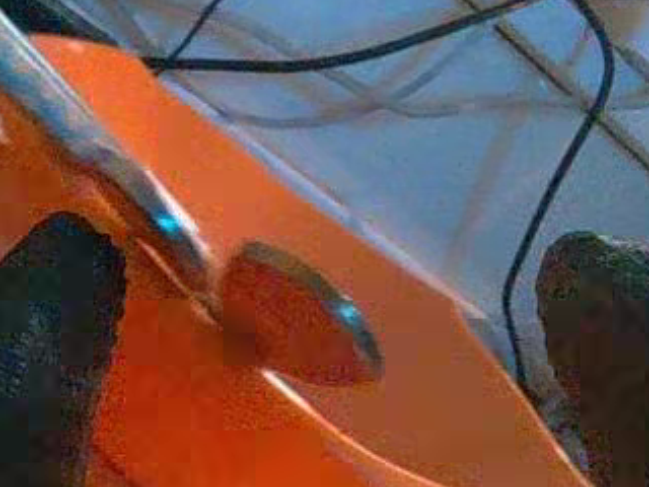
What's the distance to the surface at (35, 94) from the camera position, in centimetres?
9.0 cm

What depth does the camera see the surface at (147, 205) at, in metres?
0.103 m

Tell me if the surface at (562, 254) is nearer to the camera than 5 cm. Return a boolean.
false

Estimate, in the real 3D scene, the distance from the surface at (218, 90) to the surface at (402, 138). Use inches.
5.1 in

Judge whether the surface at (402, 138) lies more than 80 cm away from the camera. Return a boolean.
false

